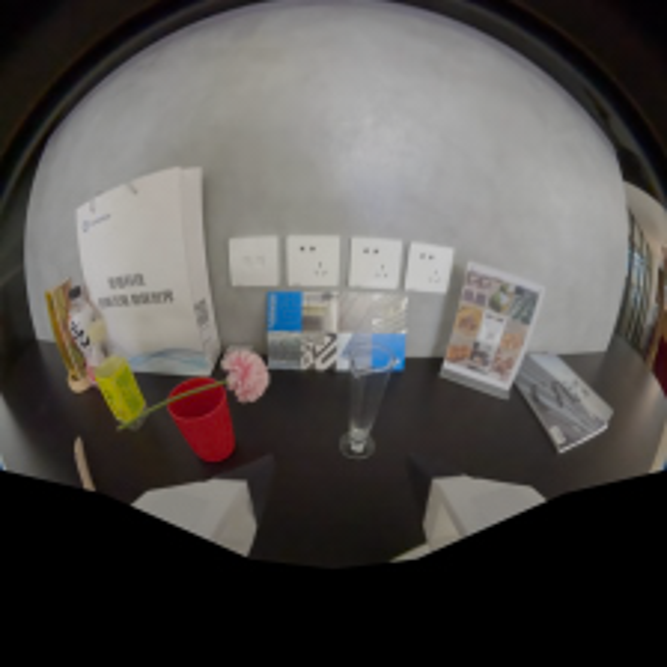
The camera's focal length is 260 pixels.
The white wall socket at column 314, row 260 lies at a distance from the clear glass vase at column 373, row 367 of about 23.9 cm.
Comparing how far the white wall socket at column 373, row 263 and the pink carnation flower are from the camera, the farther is the white wall socket.
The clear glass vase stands 14.4 cm high.
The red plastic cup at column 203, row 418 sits 23.3 cm from the camera.
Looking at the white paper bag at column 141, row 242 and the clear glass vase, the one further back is the white paper bag.
